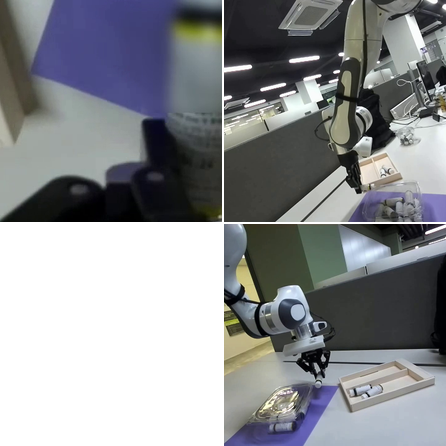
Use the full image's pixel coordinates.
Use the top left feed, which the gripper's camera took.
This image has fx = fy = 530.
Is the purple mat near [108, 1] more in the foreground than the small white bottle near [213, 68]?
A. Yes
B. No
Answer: B. No
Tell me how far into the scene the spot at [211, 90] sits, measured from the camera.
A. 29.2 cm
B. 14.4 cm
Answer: B. 14.4 cm
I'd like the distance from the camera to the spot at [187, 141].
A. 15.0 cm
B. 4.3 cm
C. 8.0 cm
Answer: A. 15.0 cm
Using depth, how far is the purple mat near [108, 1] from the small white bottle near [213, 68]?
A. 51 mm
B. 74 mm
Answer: B. 74 mm
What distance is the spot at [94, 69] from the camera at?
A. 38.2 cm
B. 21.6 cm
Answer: B. 21.6 cm
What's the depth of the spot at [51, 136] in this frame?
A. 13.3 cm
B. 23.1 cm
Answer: B. 23.1 cm
